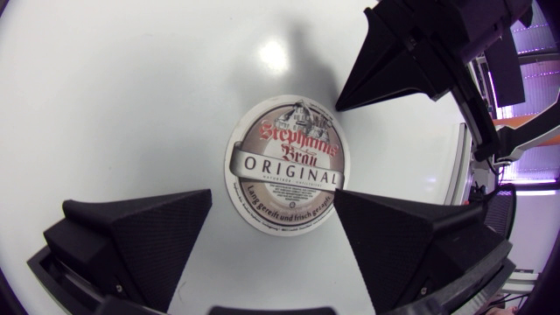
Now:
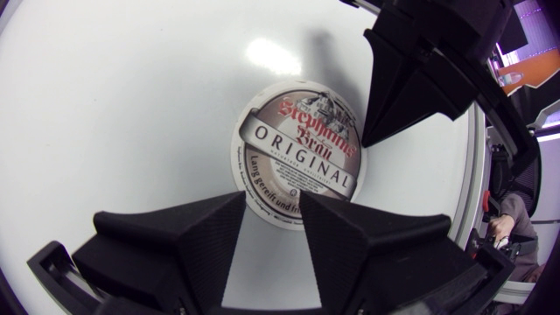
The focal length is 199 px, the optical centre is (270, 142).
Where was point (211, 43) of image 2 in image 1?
[329, 26]
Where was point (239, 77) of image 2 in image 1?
[345, 55]
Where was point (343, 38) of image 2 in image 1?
hidden
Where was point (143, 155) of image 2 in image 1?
[282, 77]
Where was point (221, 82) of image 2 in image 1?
[336, 53]
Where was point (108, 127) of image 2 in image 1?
[251, 45]
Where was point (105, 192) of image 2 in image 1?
[233, 94]
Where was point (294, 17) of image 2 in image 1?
hidden
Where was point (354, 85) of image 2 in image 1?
hidden
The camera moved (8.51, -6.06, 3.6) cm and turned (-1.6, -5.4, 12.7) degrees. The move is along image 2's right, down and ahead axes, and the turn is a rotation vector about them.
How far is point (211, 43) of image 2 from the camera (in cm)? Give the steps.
Match in image 1: (329, 26)
Lens distortion: too large to triangulate
Depth by eye: about 11.8 cm
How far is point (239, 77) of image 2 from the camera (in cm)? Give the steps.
Match in image 1: (345, 55)
Lens distortion: too large to triangulate
Depth by eye: about 12.1 cm
